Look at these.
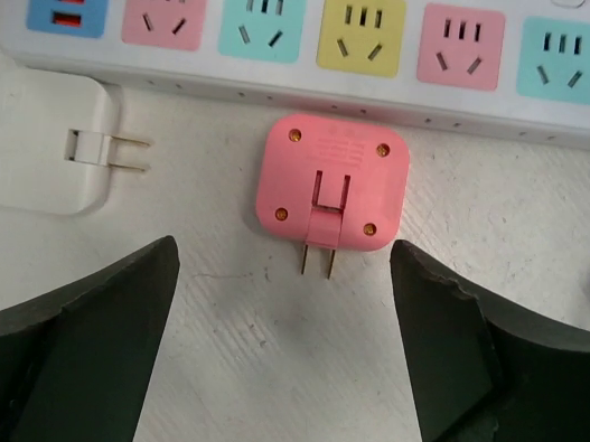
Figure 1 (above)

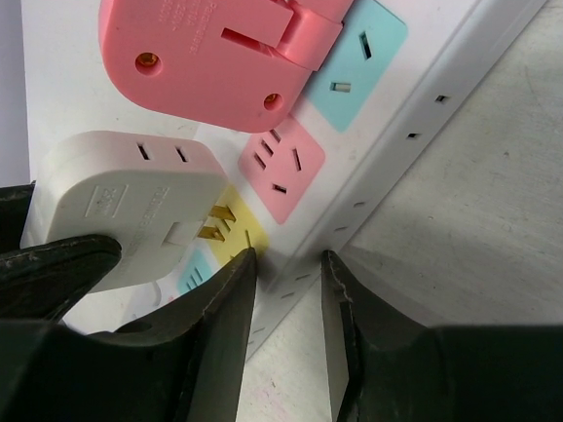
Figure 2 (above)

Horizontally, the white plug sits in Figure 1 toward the left.
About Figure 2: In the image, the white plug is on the left.
